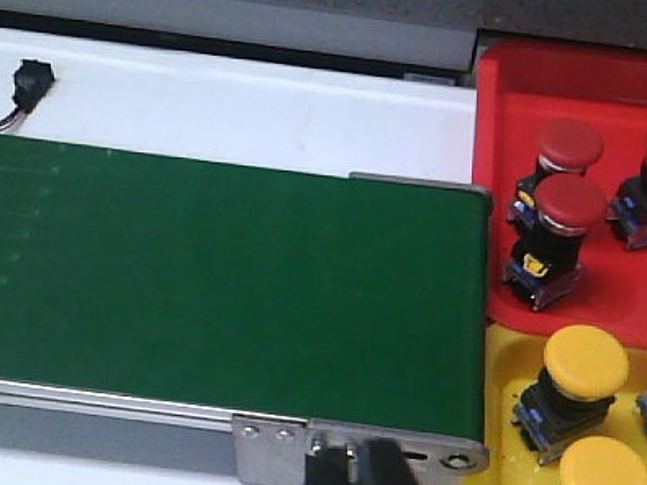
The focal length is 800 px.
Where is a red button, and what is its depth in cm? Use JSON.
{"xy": [570, 143], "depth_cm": 45.3}
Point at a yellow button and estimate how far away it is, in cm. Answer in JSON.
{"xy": [606, 482], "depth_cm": 33.2}
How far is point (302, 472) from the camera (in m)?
0.388
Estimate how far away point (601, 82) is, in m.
0.579
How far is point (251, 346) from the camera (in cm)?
37.3
